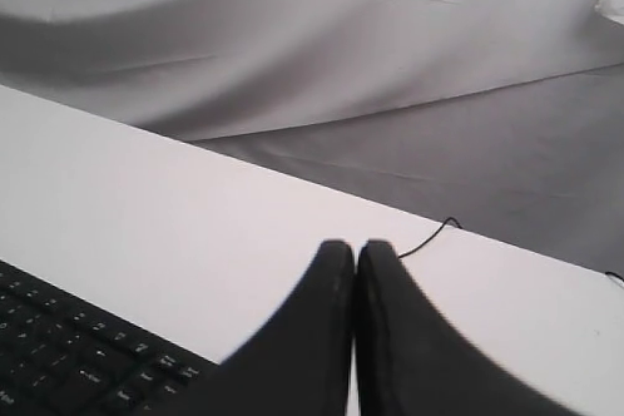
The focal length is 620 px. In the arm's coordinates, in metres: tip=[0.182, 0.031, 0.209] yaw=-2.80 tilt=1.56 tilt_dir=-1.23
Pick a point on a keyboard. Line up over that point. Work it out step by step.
Keyboard: pixel (45, 369)
Going straight down, the gripper lands: below the picture
Offset right in the picture ≈ -0.157 m
Offset up in the picture ≈ 0.214 m
Picture right, in the arm's axes = (cos(yaw), sin(yaw)) = (cos(-2.80), sin(-2.80)) = (-0.942, -0.335)
Picture up, in the arm's axes = (-sin(yaw), cos(yaw)) = (0.335, -0.942)
Move = offset right × picture right + offset up × picture up = -0.157 × (-0.942, -0.335) + 0.214 × (0.335, -0.942) = (0.220, -0.149) m
New position = tip + move = (0.182, 0.031) + (0.220, -0.149) = (0.402, -0.118) m
Length of the move = √(0.220² + (-0.149)²) = 0.266 m
Lined up to begin with (within 0.02 m)? 0.266 ≥ 0.02, so no
